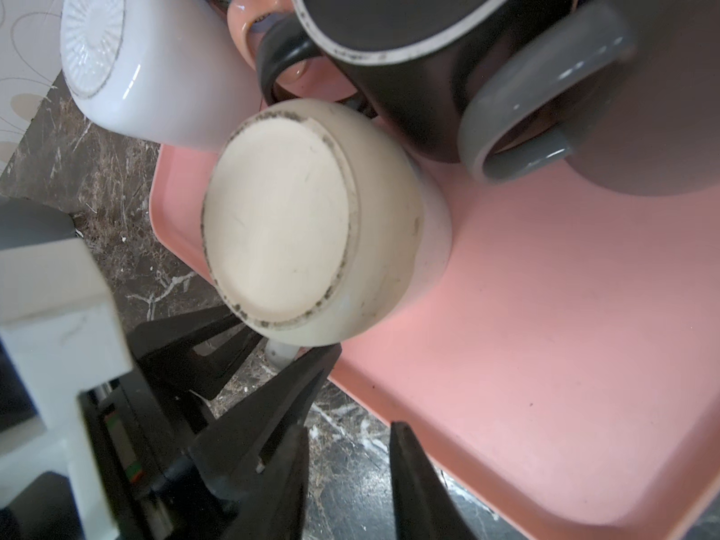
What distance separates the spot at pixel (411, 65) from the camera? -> Approximately 7.8cm.
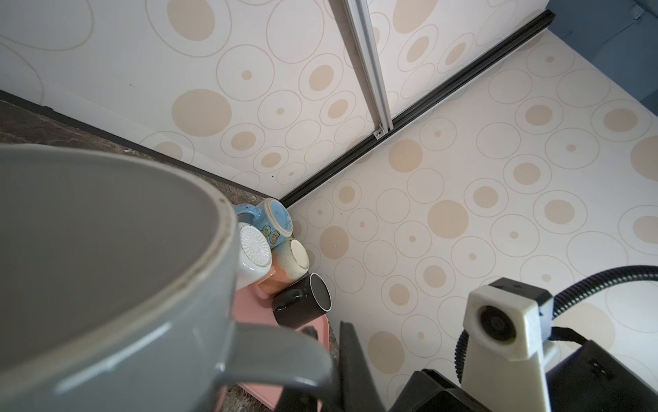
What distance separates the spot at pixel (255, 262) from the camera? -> Approximately 35.7cm.
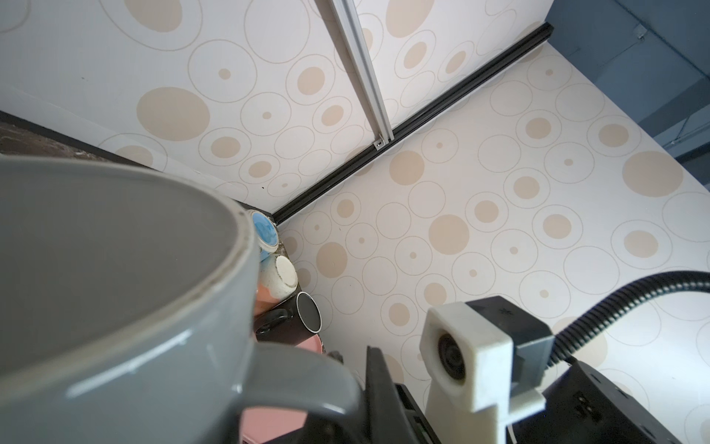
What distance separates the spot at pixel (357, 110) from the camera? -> Approximately 61.3cm.
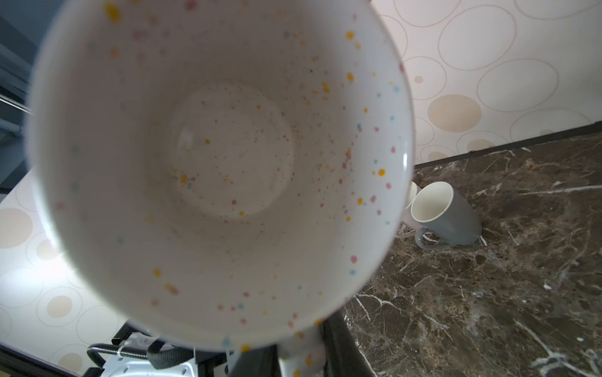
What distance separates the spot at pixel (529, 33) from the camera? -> Approximately 31.0cm.
